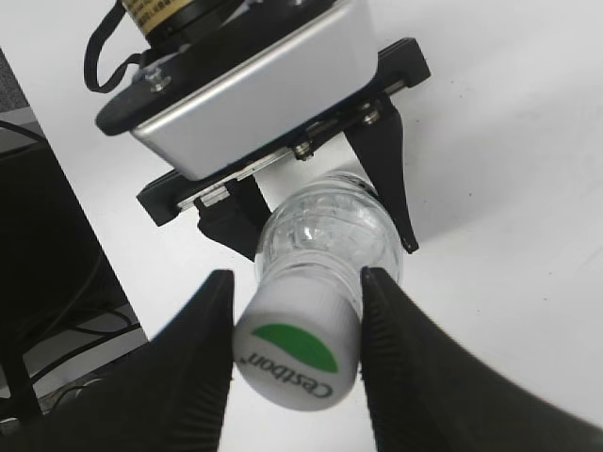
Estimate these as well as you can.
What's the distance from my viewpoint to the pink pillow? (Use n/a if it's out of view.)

n/a

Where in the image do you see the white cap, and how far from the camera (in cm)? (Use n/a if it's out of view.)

[297, 356], 10.9 cm

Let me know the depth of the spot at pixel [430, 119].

Roughly 27.2 cm.

